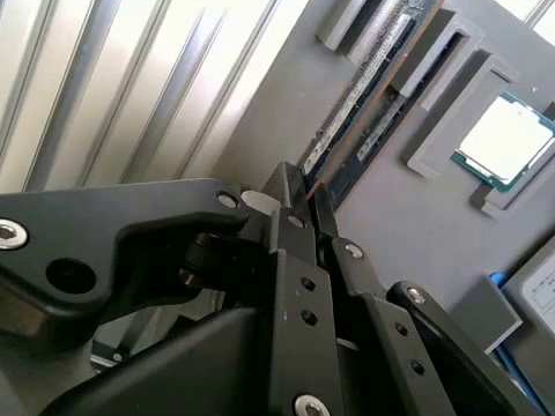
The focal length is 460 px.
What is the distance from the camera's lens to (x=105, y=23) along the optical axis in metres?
0.19

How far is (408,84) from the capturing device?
180 millimetres

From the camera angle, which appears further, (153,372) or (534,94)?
(534,94)

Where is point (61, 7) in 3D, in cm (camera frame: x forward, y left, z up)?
(18.7, 8.9, 8.3)

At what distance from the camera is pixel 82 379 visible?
0.06m

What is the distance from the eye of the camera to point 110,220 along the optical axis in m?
0.08

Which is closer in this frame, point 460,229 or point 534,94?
point 534,94

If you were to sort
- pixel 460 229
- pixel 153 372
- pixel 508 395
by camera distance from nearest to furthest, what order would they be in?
pixel 153 372
pixel 508 395
pixel 460 229

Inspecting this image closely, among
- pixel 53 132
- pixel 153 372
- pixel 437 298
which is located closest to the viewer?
pixel 153 372

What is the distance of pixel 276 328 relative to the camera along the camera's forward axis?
0.246 ft

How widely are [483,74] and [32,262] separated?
186 mm

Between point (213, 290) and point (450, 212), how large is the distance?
0.538 feet

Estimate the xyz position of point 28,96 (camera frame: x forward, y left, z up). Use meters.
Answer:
(0.203, 0.112, 0.050)

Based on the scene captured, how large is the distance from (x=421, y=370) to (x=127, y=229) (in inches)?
2.34

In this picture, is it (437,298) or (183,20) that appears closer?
(183,20)

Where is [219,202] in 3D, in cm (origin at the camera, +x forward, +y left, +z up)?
(11.1, 1.4, 0.1)

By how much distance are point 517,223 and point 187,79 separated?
18.3cm

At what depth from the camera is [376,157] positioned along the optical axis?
190 mm

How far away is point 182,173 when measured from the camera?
0.22 meters

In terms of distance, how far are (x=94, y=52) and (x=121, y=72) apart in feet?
0.04

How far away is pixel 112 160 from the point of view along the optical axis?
21.9cm

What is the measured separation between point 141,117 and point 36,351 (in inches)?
6.35

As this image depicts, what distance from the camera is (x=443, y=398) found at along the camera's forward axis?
0.08 meters
